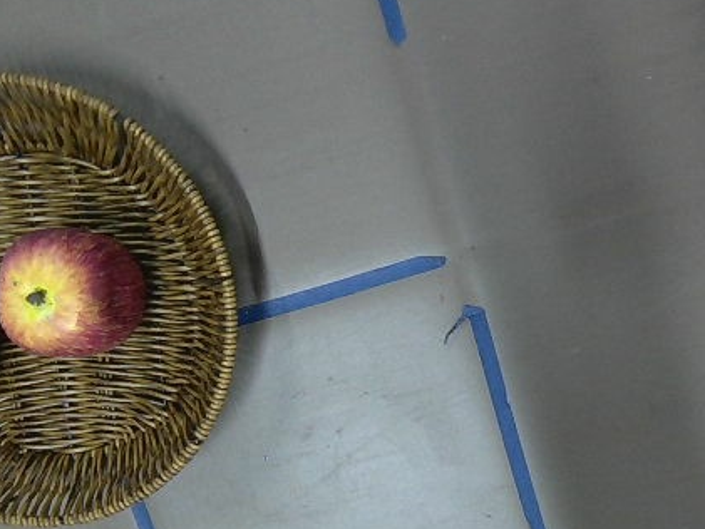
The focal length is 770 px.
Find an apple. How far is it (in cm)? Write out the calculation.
Pixel: (69, 283)
Edges: (71, 228), (71, 355)
Span in pixels = 355 - 228 = 127 px
Actual span ≈ 6.5 cm
Depth = focal length · actual span / span in pixels = 770 · 6.5 / 127 = 39.4 cm
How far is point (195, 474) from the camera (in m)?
0.472
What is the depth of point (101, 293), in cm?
39.6
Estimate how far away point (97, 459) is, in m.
0.462
